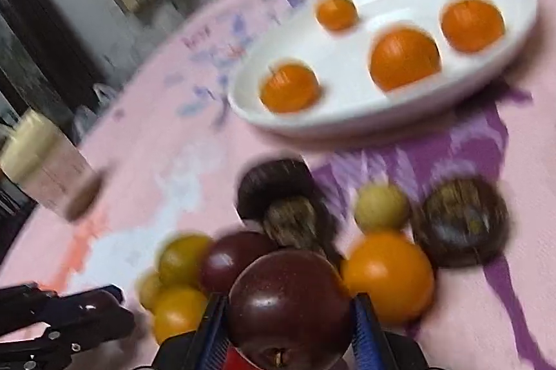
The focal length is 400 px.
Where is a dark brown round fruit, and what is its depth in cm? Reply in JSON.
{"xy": [290, 322], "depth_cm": 10.2}
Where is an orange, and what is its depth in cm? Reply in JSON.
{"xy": [386, 266], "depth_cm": 13.9}
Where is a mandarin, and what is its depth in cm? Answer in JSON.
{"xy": [404, 55], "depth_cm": 20.4}
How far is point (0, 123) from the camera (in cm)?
184.1
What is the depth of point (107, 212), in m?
0.37
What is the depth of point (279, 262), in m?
0.11
